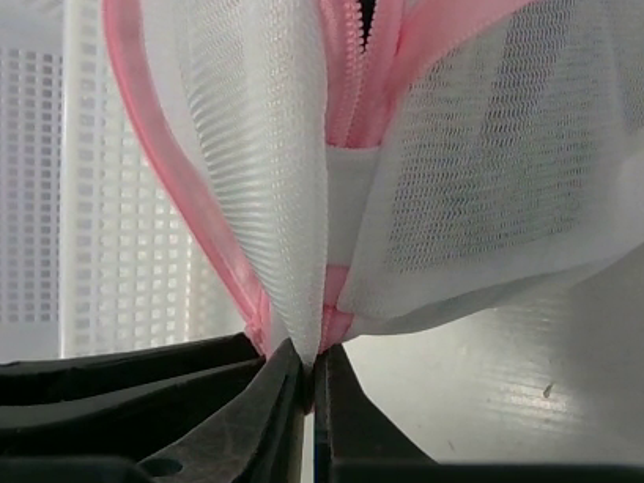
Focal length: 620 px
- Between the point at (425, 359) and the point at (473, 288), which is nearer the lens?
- the point at (473, 288)
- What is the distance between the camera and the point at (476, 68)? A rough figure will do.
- 13 centimeters
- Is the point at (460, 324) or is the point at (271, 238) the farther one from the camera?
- the point at (460, 324)
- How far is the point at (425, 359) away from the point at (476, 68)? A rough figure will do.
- 18 centimeters
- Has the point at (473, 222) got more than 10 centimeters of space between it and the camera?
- yes
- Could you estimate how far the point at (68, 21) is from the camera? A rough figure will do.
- 36 centimeters
